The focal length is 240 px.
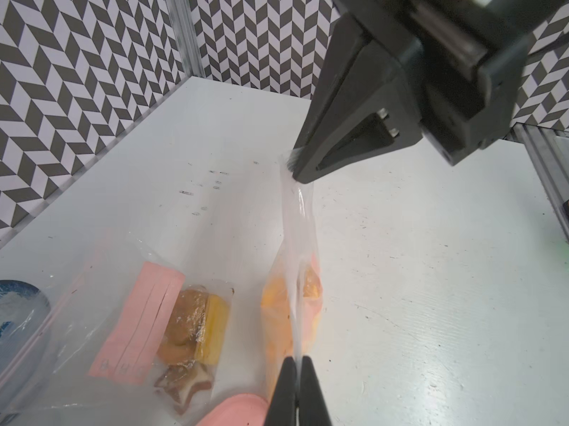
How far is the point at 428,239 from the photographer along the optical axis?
1.015ft

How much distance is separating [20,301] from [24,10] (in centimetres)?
32.9

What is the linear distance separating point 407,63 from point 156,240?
302 millimetres

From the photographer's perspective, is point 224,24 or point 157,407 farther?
point 224,24

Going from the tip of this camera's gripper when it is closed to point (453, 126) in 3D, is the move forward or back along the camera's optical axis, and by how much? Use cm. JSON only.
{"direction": "forward", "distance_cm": 2.9}

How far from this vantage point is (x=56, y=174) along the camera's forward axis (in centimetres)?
36.1

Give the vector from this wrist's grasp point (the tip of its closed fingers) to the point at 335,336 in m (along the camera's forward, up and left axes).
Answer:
(0.141, -0.060, -0.051)

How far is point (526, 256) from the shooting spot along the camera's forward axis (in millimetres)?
305

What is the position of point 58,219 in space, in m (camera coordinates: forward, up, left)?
(0.326, -0.009, 0.313)

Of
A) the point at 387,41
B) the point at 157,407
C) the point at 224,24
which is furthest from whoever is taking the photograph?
the point at 224,24

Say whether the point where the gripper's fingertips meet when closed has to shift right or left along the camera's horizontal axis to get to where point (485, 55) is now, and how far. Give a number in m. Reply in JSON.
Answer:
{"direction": "right", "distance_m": 0.071}

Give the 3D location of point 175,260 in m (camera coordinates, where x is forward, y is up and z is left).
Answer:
(0.280, -0.054, 0.129)

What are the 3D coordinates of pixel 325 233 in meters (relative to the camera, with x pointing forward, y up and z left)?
(0.307, -0.026, -0.053)

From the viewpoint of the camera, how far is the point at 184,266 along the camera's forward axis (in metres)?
0.28

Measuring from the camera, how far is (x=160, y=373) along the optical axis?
20.2cm

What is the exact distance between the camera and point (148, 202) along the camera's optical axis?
33.7 cm

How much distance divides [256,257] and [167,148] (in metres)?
0.26

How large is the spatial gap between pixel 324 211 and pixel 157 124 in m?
0.36

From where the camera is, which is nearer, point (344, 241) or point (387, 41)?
point (387, 41)

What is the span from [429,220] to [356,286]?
5.82 inches

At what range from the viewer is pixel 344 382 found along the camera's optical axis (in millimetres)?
211

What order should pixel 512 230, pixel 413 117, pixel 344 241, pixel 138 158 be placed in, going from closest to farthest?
pixel 413 117, pixel 344 241, pixel 512 230, pixel 138 158

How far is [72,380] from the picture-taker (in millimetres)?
204

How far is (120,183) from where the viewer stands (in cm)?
36.4

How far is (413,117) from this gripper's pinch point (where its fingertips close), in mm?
132

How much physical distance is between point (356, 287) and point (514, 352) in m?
0.16
